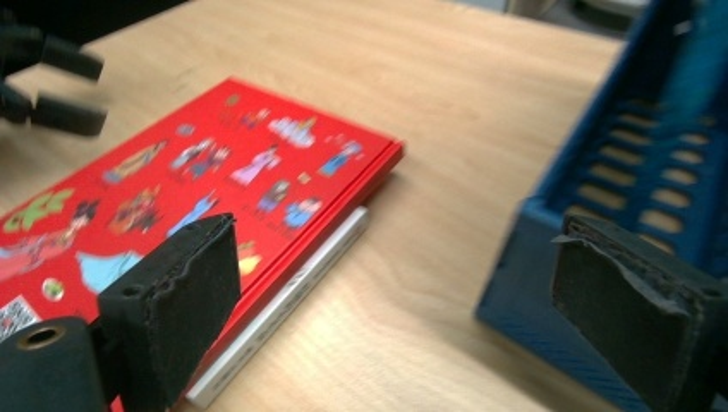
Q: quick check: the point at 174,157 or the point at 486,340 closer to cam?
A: point at 486,340
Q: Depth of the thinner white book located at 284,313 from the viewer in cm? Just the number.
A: 19.6
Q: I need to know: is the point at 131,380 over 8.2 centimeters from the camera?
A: no
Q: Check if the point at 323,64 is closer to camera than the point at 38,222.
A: no
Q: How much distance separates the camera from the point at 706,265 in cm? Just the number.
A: 19.6
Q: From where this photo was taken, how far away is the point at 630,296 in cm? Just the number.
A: 6.7
